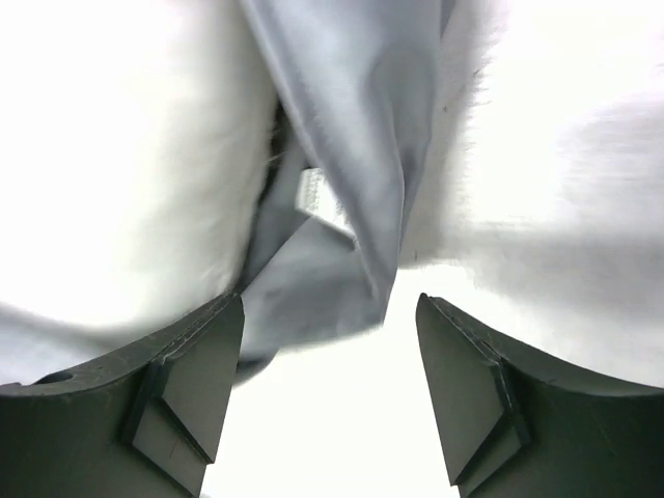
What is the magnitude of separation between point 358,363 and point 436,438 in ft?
0.190

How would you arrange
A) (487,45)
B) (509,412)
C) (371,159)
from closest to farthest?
(509,412) → (371,159) → (487,45)

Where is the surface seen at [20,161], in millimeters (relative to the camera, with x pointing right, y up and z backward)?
(-98, 27, -127)

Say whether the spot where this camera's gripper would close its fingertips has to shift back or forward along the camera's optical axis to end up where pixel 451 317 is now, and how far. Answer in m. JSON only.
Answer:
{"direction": "back", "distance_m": 0.036}

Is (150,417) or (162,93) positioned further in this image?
(162,93)

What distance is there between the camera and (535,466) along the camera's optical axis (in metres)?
0.066

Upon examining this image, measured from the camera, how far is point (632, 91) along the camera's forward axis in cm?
14.6

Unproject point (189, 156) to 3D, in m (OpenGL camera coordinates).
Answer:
(-0.047, 0.031, -0.137)

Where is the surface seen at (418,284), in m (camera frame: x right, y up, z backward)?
(0.044, -0.019, -0.204)

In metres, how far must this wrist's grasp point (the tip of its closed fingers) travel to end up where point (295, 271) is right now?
0.034

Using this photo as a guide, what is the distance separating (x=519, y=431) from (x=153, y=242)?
0.128 m

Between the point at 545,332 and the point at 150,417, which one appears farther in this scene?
the point at 545,332

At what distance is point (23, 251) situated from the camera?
0.138 meters

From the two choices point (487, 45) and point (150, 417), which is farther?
point (487, 45)

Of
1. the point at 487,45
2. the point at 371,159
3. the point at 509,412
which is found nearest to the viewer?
the point at 509,412

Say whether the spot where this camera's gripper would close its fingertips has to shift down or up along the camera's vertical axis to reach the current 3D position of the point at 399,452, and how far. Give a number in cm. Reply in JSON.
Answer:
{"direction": "down", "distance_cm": 10.1}

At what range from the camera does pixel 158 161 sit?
0.439ft

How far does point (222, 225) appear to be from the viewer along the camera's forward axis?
0.161m

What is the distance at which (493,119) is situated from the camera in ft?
0.555

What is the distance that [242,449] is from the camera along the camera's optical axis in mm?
304

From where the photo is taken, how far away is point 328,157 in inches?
4.84

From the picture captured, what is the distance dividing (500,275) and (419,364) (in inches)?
2.58

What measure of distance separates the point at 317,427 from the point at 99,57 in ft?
0.760

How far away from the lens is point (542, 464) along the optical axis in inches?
2.53

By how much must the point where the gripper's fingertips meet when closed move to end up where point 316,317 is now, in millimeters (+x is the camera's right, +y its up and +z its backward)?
(-2, -10, -19)

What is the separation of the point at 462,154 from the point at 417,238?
0.044 metres
